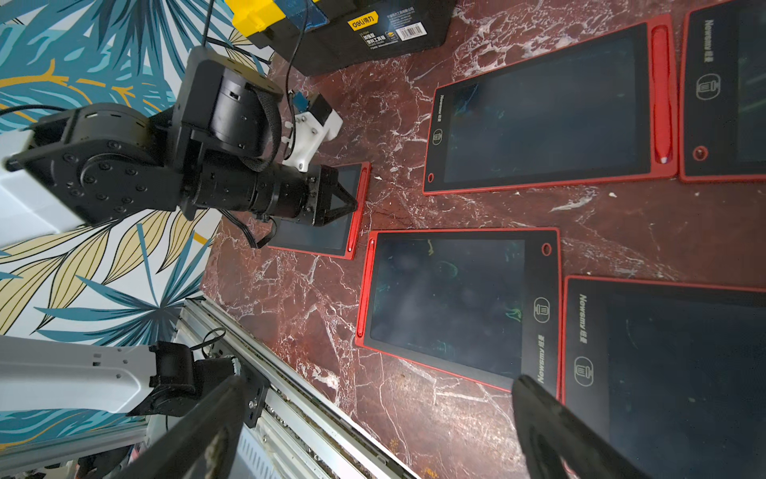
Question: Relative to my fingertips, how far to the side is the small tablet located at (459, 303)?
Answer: Right 8.6 centimetres

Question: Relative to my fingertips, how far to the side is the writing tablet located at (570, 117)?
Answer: Right 18.9 centimetres

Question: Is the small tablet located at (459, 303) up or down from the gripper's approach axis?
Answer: Down

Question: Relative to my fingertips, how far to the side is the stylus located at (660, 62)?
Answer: Right 24.5 centimetres

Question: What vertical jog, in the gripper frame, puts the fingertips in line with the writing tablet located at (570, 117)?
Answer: Up 6.7 centimetres

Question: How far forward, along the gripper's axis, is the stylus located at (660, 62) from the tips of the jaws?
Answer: 21.0 centimetres

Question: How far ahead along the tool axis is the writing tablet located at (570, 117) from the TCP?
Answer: 22.4 centimetres

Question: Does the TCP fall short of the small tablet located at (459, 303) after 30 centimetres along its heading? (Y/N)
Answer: N

